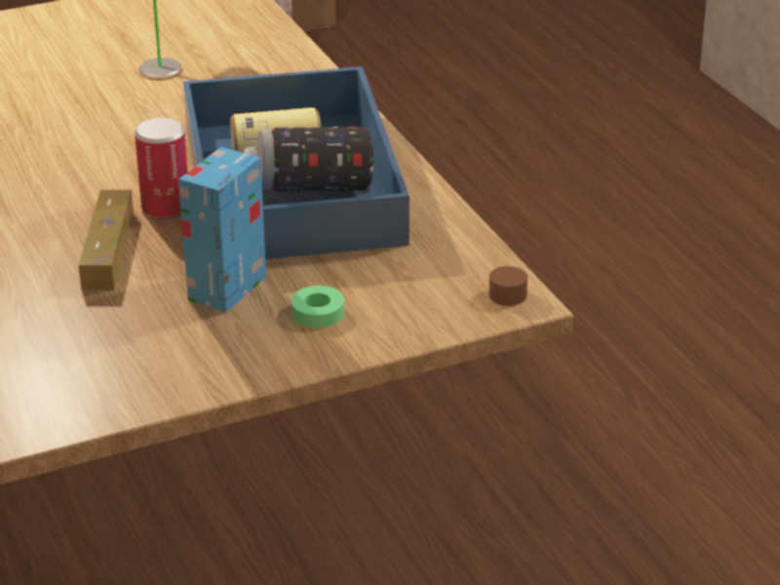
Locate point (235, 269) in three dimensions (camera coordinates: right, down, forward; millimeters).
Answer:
(-190, -28, 2260)

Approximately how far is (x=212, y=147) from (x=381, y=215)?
36.5 cm

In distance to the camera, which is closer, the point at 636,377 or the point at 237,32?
the point at 237,32

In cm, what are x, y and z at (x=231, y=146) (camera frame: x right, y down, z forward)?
(-22.6, -20.8, 262.1)

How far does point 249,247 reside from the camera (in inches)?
89.58

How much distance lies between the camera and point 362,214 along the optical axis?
236.2 centimetres

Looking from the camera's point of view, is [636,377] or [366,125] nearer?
[366,125]

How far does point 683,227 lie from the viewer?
399.7cm

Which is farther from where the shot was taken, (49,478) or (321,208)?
(49,478)

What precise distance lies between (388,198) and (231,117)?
32.7 centimetres

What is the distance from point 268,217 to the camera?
7.678 feet

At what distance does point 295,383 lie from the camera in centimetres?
214.4

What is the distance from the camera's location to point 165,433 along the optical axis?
2094 mm

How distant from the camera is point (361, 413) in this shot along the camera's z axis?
344.0 cm

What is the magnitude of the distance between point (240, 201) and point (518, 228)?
1831 mm

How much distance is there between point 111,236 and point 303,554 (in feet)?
3.083

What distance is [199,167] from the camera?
222.1 cm
